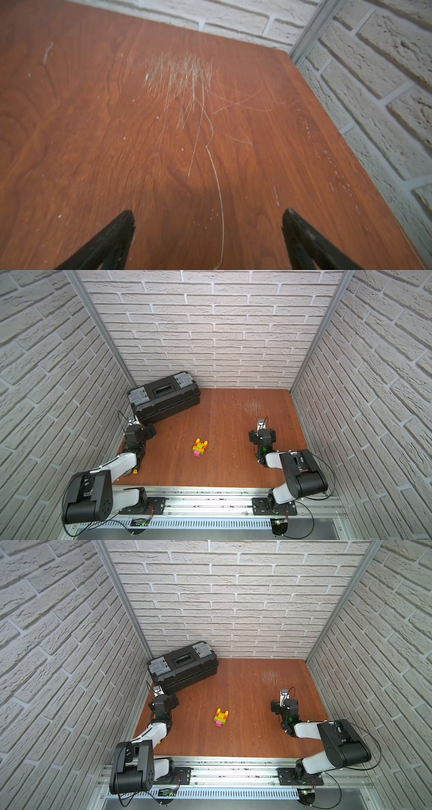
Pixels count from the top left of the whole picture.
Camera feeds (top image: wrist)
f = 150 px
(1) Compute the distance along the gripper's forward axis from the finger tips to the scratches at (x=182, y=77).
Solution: about 20.4 centimeters
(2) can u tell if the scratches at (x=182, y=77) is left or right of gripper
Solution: left
